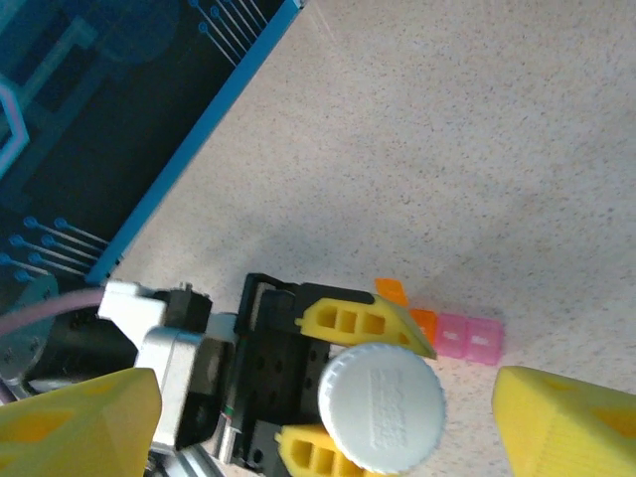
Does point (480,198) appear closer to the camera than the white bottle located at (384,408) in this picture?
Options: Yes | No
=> No
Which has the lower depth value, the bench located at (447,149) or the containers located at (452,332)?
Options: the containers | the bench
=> the containers
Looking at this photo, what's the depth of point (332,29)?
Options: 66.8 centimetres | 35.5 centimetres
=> 66.8 centimetres
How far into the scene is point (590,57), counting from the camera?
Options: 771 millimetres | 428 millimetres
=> 428 millimetres
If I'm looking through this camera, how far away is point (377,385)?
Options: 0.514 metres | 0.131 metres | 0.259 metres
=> 0.131 metres
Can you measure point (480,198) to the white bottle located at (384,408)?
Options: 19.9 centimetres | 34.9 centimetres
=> 34.9 centimetres
